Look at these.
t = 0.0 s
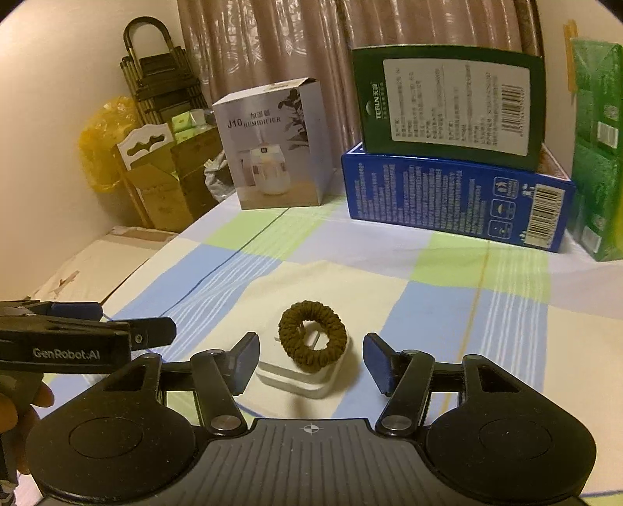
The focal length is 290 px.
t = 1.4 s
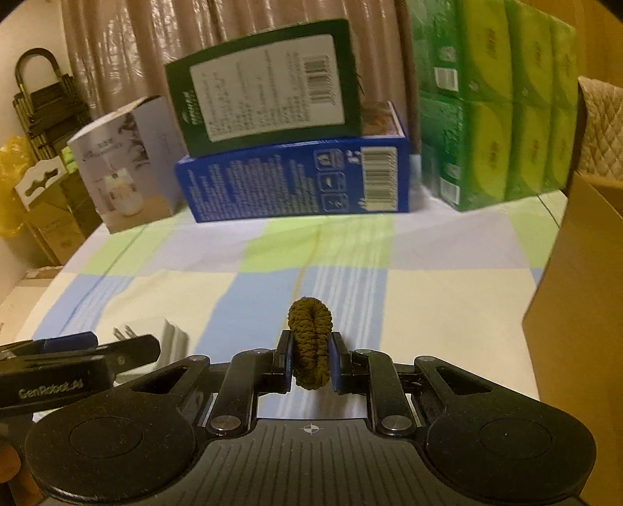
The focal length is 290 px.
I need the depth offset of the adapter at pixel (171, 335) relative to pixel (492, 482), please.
6.9 inches.
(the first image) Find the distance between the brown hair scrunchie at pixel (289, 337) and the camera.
7.2 inches.
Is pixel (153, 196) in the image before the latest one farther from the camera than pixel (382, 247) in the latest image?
Yes.
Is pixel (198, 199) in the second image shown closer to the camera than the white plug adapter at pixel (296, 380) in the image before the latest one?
No.
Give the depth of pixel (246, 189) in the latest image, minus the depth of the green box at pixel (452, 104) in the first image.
3.8 inches.
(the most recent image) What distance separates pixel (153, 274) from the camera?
12.0 inches.
